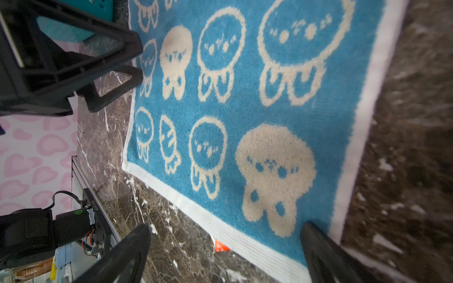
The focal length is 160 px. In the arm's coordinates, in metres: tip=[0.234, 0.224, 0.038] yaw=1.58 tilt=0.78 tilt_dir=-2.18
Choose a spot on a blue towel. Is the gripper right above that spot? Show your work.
Blue towel: at (255, 95)
Where the gripper would land: (251, 211)
Offset right in the picture ≈ 0.004 m
Offset up in the picture ≈ 0.080 m
Picture right, in the arm's axes = (cos(yaw), sin(yaw)) = (cos(1.58), sin(1.58)) = (-0.009, 1.000)
Picture up, in the arm's axes = (-sin(yaw), cos(yaw)) = (-1.000, -0.009)
Move = offset right × picture right + offset up × picture up = 0.004 × (-0.009, 1.000) + 0.080 × (-1.000, -0.009) = (-0.080, 0.003) m
New position = tip + move = (0.234, 0.224) + (-0.080, 0.003) = (0.154, 0.227) m
Length of the move = √((-0.080)² + 0.003²) = 0.080 m
Lined up (within 0.02 m)? 0.080 ≥ 0.02, so no
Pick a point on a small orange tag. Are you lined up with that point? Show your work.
Small orange tag: at (219, 247)
Where the gripper would land: (251, 211)
Offset right in the picture ≈ -0.033 m
Offset up in the picture ≈ -0.041 m
Picture right, in the arm's axes = (cos(yaw), sin(yaw)) = (cos(1.58), sin(1.58)) = (-0.009, 1.000)
Picture up, in the arm's axes = (-sin(yaw), cos(yaw)) = (-1.000, -0.009)
Move = offset right × picture right + offset up × picture up = -0.033 × (-0.009, 1.000) + (-0.041) × (-1.000, -0.009) = (0.041, -0.033) m
New position = tip + move = (0.234, 0.224) + (0.041, -0.033) = (0.275, 0.191) m
Length of the move = √(0.041² + (-0.033)²) = 0.053 m
Lined up (within 0.02 m)? 0.053 ≥ 0.02, so no
